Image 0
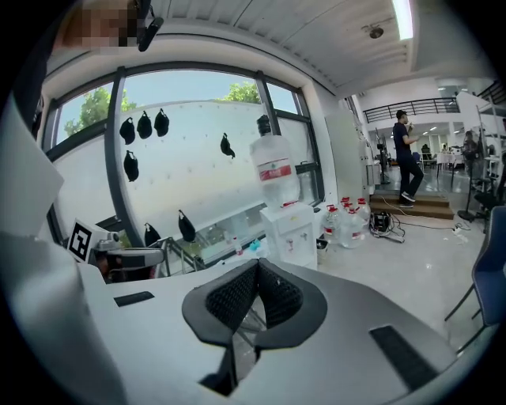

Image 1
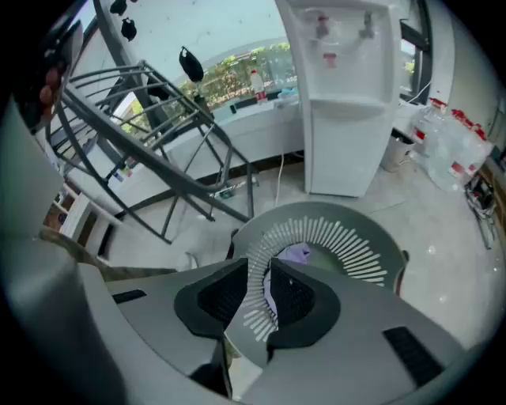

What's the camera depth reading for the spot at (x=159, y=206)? 98 cm
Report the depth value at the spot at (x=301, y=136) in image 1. 63 cm
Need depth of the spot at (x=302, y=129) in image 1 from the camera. 60 cm
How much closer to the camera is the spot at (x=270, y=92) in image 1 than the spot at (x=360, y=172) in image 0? 84 cm
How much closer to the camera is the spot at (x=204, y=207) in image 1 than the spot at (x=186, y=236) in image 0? 17 cm
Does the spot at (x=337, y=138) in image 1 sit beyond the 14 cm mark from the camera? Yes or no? yes
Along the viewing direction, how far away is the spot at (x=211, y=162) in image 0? 107 cm
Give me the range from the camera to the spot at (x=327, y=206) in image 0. 153 cm
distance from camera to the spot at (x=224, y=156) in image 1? 71 cm
